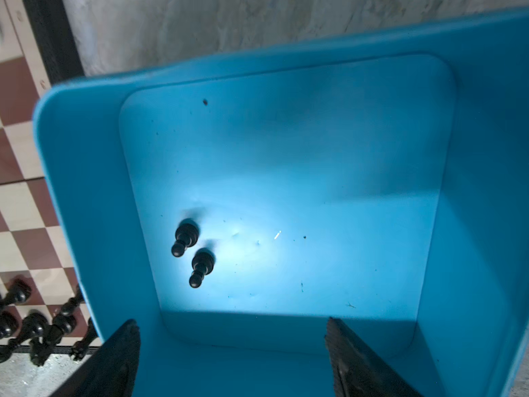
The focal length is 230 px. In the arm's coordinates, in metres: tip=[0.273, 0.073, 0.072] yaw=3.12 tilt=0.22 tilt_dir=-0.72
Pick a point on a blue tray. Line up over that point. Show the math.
Blue tray: pixel (80, 184)
Where the gripper would land: (245, 246)
Error right in the image ≈ -0.076 m
Error up in the image ≈ 0.050 m
Image right, in the arm's axes = (cos(yaw), sin(yaw)) = (cos(3.12), sin(3.12)) = (-1.000, 0.022)
Image up, in the arm's axes = (-sin(yaw), cos(yaw)) = (-0.022, -1.000)
Move = error right * image right + error up * image up = -0.076 * (-1.000, 0.022) + 0.050 * (-0.022, -1.000) = (0.075, -0.052) m
Goal = tip + move = (0.273, 0.073) + (0.075, -0.052) = (0.348, 0.021) m
Distance to move = sqrt(0.075^2 + (-0.052)^2) = 0.091 m
Lined up to begin with (within 0.02 m)? 0.091 >= 0.02, so no
